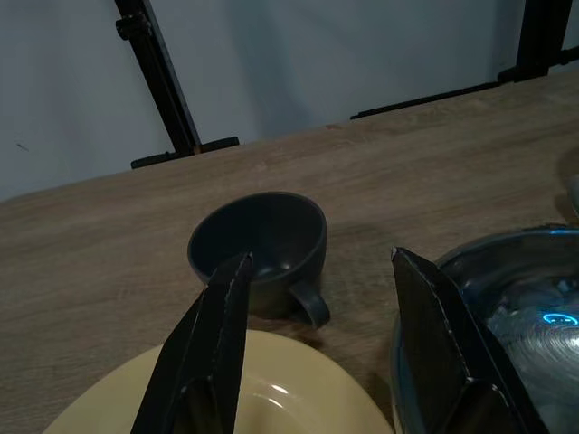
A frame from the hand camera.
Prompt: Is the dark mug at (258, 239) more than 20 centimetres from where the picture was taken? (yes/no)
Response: yes

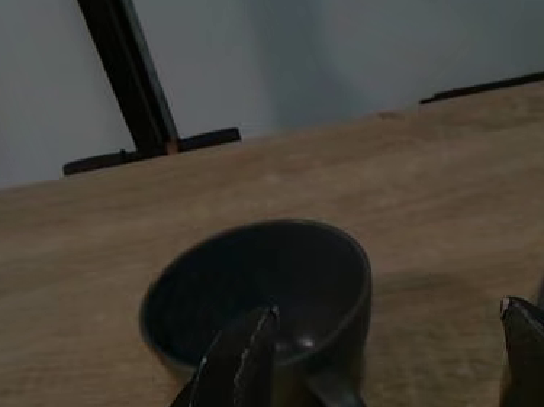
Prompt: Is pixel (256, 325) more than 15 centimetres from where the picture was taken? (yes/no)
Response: no

